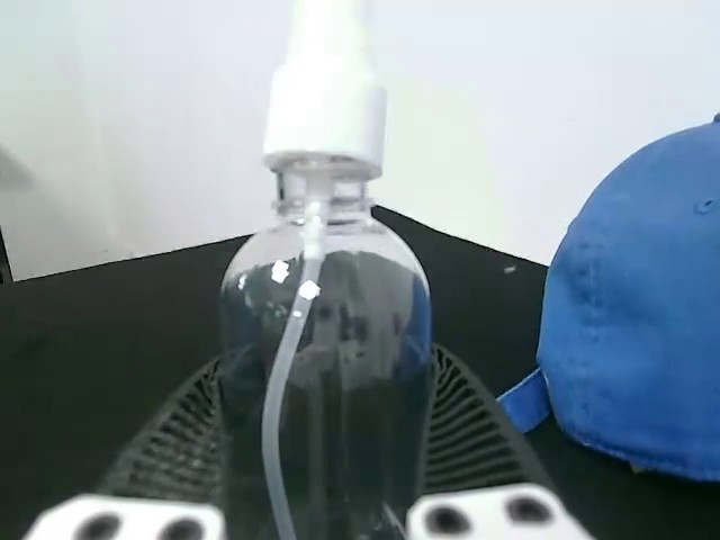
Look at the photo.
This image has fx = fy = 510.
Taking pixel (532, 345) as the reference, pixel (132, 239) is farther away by 31.5 in.
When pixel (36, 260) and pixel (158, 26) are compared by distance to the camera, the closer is pixel (158, 26).
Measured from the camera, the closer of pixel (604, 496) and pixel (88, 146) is pixel (604, 496).
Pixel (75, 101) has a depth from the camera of 41.2 in.
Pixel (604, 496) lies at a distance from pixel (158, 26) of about 31.1 in.
